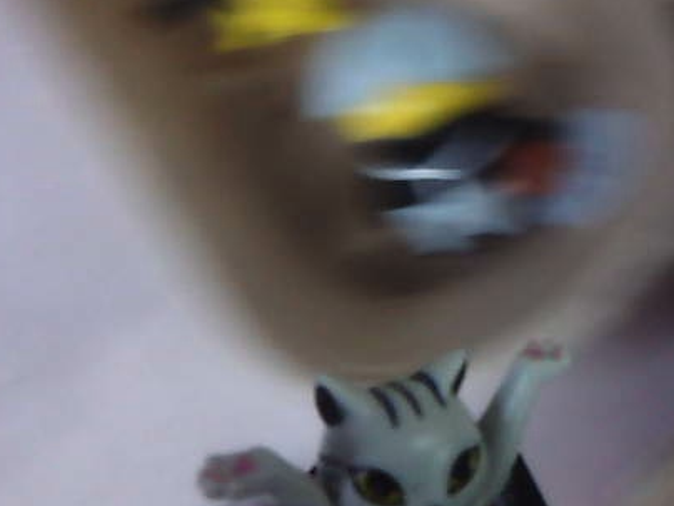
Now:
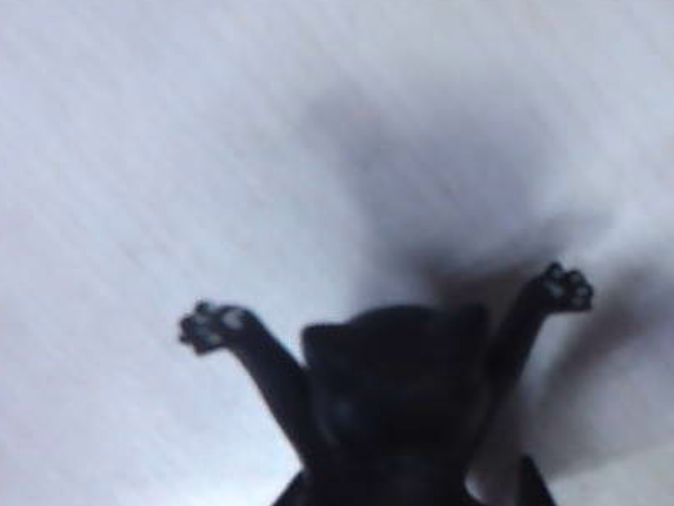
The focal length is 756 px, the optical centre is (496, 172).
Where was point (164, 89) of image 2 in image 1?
[125, 408]
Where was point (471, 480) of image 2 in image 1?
out of view
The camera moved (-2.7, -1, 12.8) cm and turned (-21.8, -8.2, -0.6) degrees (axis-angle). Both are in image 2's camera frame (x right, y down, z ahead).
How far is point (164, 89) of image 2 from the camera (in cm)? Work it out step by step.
In image 1: (125, 408)
Lens distortion: small
With the camera's turn undone = (125, 408) rotated by (21.8, 8.2, 0.6) degrees = (263, 105)
Parallax in x = 263 - 164 = 99 px
Pixels from centre = 263 - 496 = -233 px
Depth = (focal length * move right - pixels from centre * move ahead) / parallax = (756 * (-2.7) - (-233) * 12.8) / 99 = (-2041.2 - (-2982.4)) / 99 = 941.2 / 99 = 9.5 cm
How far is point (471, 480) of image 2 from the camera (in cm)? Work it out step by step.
In image 1: out of view, so can't triangulate
Depth by eye: about 10.9 cm
